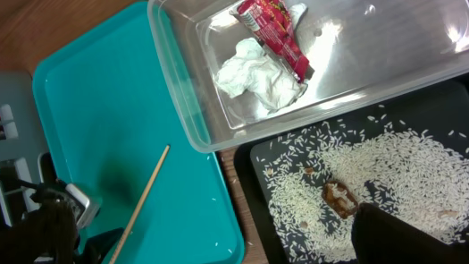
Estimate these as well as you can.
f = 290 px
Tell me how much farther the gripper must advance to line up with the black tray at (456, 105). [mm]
205 millimeters
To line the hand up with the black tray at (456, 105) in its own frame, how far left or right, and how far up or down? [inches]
10.0 inches to the right; 1.9 inches down
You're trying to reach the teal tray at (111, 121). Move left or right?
left
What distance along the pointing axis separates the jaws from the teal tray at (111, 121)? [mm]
353 millimeters
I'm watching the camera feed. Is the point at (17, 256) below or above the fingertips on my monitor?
below
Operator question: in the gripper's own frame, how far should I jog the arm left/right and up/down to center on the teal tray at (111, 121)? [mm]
169 millimeters to the left; 141 millimeters down
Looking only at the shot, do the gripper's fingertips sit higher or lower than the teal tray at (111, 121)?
lower
